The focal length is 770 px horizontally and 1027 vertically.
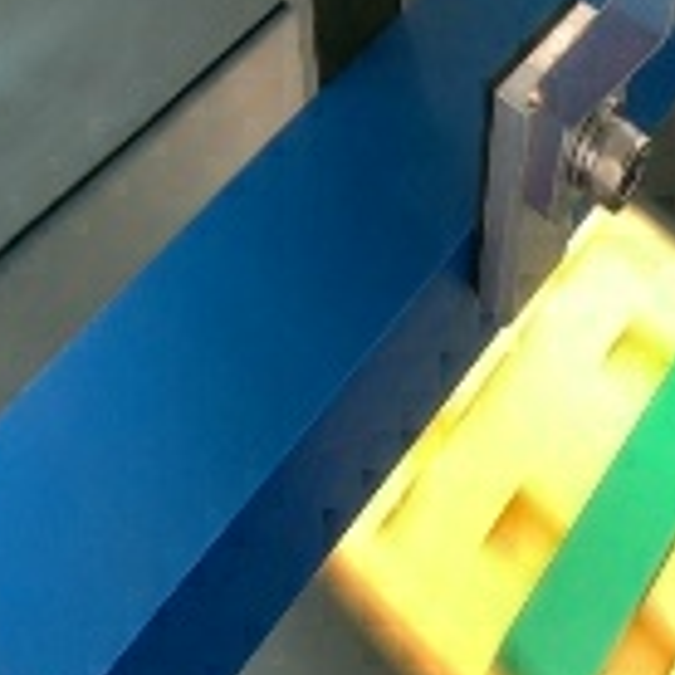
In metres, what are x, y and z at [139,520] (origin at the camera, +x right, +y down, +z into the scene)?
(-0.030, 0.021, 0.117)

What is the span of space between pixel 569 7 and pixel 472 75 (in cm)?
3.5

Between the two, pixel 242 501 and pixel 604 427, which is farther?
pixel 604 427

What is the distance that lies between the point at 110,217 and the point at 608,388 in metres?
0.336

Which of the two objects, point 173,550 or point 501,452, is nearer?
point 173,550

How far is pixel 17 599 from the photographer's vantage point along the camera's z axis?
0.369ft

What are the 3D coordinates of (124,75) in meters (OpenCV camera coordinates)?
(-0.150, -0.139, 0.553)

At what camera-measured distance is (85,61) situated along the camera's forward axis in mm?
540

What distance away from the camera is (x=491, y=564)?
36.0 cm

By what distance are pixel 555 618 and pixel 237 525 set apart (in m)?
0.241

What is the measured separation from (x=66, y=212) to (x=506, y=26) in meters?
0.434

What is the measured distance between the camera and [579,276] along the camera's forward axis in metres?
0.434

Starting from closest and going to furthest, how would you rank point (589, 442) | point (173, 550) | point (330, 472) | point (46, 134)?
point (173, 550) < point (330, 472) < point (589, 442) < point (46, 134)

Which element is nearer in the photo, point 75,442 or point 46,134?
point 75,442

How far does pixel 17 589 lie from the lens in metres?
0.113

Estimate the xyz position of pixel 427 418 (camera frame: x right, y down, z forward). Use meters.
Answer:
(0.019, 0.013, 0.157)

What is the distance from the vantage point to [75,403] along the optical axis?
12.6 cm

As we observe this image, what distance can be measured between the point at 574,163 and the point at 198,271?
66 millimetres

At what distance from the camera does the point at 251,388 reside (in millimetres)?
126

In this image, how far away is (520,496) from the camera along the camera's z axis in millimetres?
386

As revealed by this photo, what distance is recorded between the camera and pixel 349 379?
12.7 centimetres

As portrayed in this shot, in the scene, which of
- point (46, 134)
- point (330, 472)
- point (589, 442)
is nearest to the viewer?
point (330, 472)

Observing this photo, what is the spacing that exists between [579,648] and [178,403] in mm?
246
